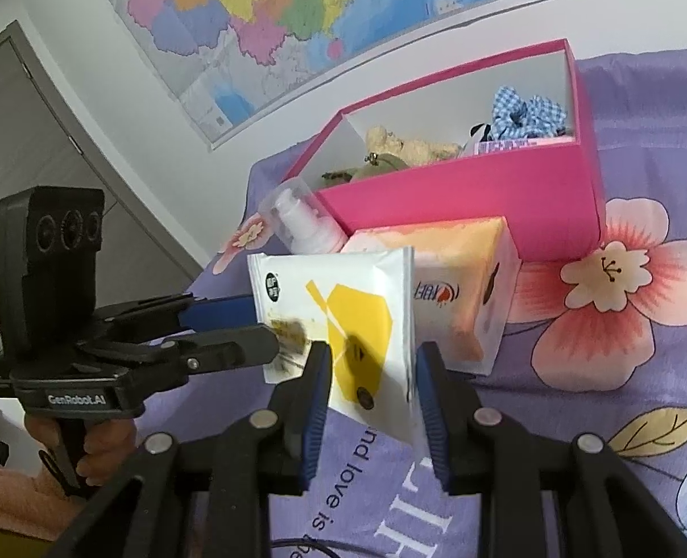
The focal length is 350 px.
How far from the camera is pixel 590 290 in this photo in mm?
177

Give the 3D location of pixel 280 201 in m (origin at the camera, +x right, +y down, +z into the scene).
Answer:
(-0.048, -0.058, 0.259)

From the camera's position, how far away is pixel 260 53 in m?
0.50

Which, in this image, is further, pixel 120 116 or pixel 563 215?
pixel 120 116

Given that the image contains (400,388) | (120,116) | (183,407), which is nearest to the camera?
(400,388)

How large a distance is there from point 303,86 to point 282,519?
0.58 metres

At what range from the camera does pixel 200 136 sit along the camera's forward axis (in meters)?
0.80

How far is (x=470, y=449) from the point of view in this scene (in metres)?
0.07

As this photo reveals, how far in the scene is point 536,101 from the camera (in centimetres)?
24.0

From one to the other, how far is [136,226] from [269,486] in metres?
1.58

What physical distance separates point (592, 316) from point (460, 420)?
14.8 centimetres

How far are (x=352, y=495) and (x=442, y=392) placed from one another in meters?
0.14

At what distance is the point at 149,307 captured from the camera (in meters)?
0.20

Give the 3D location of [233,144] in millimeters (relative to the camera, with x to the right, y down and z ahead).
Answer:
(-266, -316, 758)

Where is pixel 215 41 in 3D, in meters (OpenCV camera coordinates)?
(-0.252, -0.439, 0.514)

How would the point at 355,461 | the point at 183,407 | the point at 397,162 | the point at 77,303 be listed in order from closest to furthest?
the point at 77,303 < the point at 355,461 < the point at 397,162 < the point at 183,407

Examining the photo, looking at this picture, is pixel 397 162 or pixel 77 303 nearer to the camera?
pixel 77 303

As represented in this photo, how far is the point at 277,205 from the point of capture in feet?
0.85

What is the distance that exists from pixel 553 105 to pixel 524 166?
0.429 ft

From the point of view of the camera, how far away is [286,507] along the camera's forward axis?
0.20 m

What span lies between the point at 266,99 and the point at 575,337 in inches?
24.64

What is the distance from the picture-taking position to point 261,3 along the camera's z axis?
1.335 feet

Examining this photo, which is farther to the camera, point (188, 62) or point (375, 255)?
point (188, 62)
